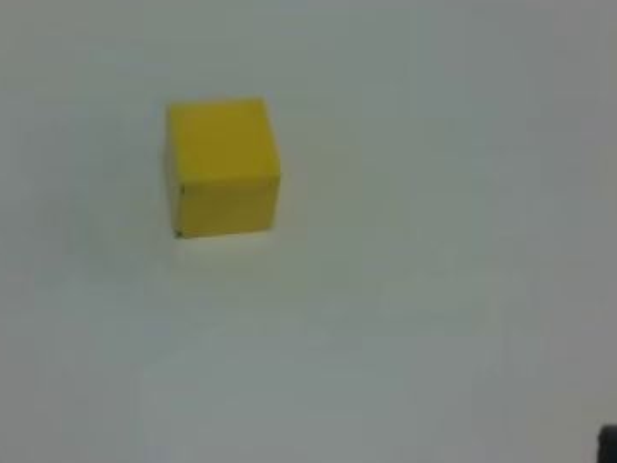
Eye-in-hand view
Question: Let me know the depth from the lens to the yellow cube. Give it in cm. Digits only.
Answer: 39.9

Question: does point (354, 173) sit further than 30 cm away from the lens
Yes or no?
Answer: Yes.

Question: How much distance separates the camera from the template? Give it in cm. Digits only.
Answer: Not in view.

